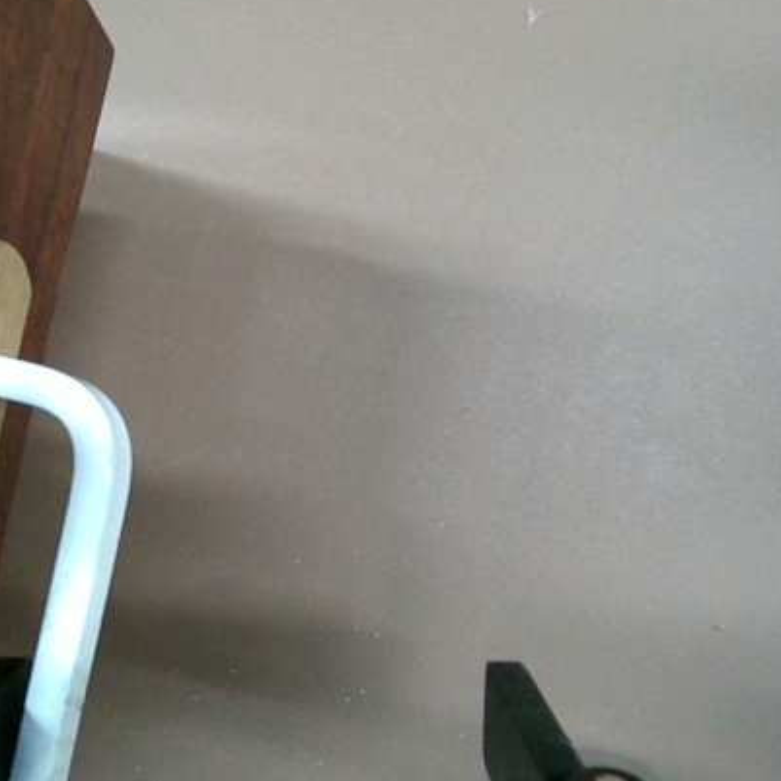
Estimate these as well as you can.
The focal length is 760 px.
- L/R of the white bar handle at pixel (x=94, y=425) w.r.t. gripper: left
